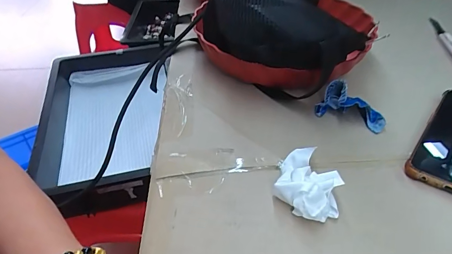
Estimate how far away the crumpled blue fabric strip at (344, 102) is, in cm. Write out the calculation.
Opposite edges: (315, 105), (385, 125)
Actual span: about 7.9 cm
Span in the image = sqrt((385 - 315)^2 + (125 - 105)^2) = 73 px
Focal length: about 340 px
Distance = focal length * actual span / span in the image = 340 * 7.9 / 73 = 36.8 cm
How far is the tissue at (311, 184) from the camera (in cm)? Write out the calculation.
Opposite edges: (310, 147), (310, 219)
Actual span: about 6.1 cm
Span in the image = 219 - 147 = 72 px
Distance = focal length * actual span / span in the image = 340 * 6.1 / 72 = 28.8 cm
